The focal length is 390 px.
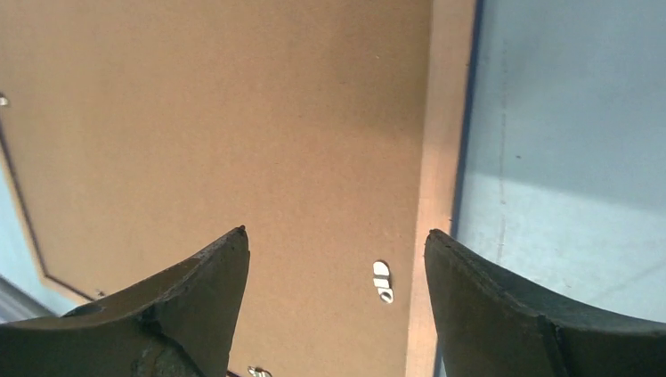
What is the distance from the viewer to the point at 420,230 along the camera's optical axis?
0.601 ft

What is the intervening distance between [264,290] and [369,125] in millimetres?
135

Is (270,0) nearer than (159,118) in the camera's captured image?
Yes

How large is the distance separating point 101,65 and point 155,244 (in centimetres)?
13.5

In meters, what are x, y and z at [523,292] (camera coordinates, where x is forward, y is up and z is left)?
(0.085, -0.023, -0.043)

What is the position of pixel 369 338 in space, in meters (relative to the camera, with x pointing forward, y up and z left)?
(0.223, -0.088, -0.022)

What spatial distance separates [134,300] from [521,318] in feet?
0.253

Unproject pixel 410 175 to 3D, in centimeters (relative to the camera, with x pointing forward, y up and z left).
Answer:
(17.8, 0.6, -3.6)

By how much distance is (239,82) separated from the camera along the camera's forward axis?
211mm

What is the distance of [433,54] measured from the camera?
6.16 inches

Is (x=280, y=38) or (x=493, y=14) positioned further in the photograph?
(x=280, y=38)

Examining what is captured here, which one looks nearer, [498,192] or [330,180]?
[498,192]

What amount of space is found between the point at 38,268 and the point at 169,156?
31.9 cm

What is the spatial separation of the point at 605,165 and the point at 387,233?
0.318 feet

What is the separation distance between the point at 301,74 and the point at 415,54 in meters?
0.059

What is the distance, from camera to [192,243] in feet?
0.907

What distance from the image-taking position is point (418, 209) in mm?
182

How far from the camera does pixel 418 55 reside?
15.9cm

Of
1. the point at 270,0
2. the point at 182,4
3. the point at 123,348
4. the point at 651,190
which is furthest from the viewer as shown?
the point at 182,4

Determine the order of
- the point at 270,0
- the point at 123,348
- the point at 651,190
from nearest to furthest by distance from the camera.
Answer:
the point at 123,348 → the point at 651,190 → the point at 270,0

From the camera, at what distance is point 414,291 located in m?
0.198

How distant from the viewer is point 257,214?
0.234 metres

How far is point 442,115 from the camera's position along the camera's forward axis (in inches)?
6.38
